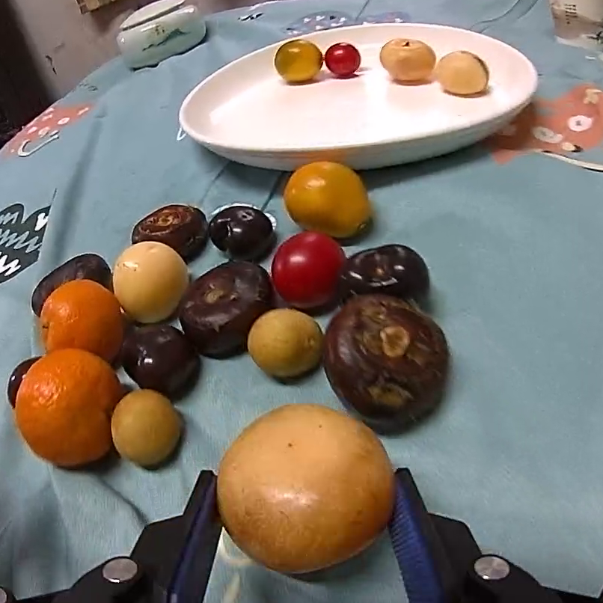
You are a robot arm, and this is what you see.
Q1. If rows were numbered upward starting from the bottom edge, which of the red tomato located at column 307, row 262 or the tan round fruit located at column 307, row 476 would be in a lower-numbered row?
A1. the tan round fruit

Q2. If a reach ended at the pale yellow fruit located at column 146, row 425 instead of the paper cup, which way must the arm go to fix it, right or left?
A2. right

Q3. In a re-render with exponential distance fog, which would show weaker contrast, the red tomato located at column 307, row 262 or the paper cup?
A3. the paper cup

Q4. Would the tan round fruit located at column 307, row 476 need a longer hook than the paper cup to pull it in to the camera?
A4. no

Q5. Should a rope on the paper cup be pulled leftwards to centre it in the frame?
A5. yes

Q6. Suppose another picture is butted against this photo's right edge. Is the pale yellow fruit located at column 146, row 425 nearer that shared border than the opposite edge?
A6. no

